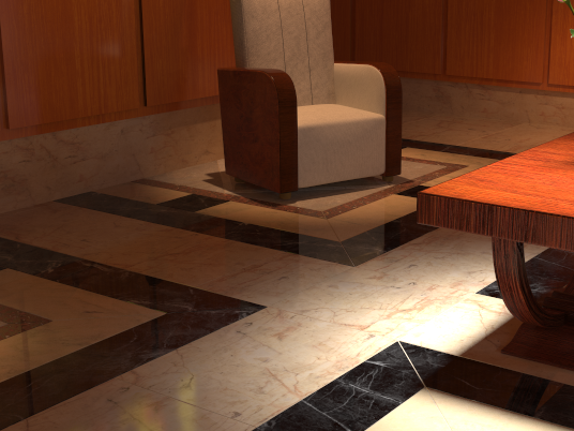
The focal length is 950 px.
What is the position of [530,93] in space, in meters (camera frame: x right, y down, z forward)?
(1.69, -0.85, 6.46)

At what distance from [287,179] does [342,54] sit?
3.11 metres

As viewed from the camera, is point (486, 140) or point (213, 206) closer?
point (213, 206)

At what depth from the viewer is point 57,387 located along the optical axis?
2.60m

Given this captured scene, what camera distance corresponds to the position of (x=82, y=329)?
2.99m

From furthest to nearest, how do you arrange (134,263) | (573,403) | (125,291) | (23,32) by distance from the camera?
(23,32)
(134,263)
(125,291)
(573,403)

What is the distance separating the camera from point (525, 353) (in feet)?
8.85

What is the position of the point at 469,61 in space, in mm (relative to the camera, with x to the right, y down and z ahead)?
(1298, -1095, 6650)

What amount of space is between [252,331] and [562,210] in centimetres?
111

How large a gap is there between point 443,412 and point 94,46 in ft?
9.26

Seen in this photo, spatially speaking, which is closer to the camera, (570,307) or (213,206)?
(570,307)

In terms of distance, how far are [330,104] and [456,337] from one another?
7.26 ft

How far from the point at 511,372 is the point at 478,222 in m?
0.53

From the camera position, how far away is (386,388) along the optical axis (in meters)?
2.53

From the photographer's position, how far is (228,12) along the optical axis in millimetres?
5219

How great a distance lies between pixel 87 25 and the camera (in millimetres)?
4492

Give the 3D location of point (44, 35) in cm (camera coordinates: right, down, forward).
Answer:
(-106, -79, 432)

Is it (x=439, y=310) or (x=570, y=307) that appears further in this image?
(x=439, y=310)

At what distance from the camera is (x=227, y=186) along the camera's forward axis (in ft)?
15.7

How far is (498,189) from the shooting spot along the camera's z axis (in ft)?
7.96

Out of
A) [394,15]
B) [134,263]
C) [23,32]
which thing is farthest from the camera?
[394,15]

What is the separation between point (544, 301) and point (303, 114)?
6.60 feet

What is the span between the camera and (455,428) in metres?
2.30
